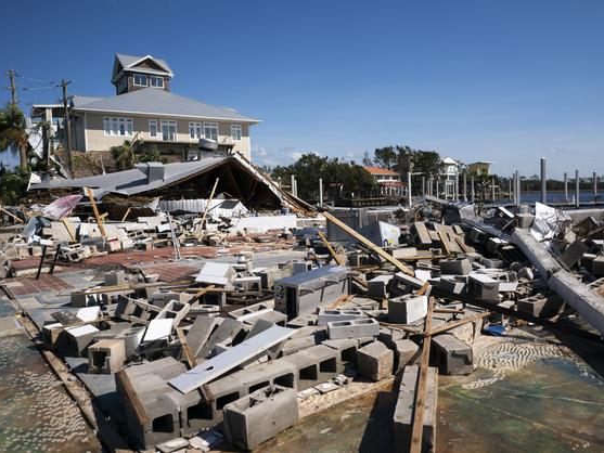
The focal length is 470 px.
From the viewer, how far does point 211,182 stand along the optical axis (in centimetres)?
2542

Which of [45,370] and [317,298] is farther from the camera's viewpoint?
[317,298]

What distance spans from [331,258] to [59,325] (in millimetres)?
6088

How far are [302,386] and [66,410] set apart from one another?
2141 millimetres

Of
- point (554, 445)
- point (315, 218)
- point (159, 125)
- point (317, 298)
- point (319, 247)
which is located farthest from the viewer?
point (159, 125)

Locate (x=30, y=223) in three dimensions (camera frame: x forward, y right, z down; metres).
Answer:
(18.01, -9.74, -0.09)

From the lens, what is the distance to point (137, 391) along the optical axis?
4066mm

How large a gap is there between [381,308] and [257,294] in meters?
2.15

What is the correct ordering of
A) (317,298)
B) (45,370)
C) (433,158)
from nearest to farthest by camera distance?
1. (45,370)
2. (317,298)
3. (433,158)

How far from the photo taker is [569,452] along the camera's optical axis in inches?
132

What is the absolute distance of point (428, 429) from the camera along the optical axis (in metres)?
3.38

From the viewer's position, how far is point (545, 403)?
4131 millimetres

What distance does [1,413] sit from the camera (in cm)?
453

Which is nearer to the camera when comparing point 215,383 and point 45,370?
point 215,383

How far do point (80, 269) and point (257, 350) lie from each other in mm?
9645

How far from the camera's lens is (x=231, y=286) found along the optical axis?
8366 millimetres

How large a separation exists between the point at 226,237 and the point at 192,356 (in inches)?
574

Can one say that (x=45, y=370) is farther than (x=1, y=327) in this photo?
No

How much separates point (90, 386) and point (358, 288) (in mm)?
4375

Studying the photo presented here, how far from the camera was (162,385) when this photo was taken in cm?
417

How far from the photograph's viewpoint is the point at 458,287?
24.2 feet

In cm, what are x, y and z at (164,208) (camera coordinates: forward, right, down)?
(2523, -709, -93)

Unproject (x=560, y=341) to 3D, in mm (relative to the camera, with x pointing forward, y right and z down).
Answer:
(5762, 3309, 1484)
